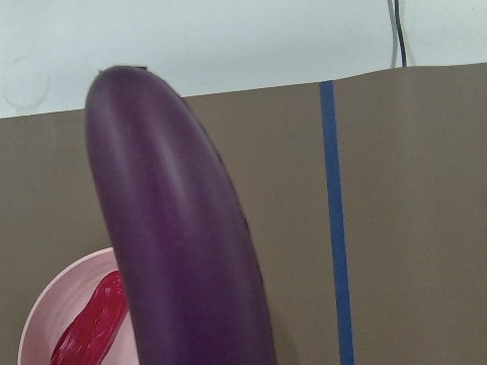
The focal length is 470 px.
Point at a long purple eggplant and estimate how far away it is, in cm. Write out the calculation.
Pixel: (181, 312)
Opposite edges: (123, 278), (255, 255)
Size in pixels = √((255 − 123)² + (278 − 255)²) = 134 px
Real size ≈ 3.0 cm
Depth = focal length × real size / size in pixels = 470 × 3.0 / 134 = 10.5 cm
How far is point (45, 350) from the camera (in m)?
0.393
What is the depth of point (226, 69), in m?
0.489
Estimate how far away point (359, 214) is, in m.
0.364
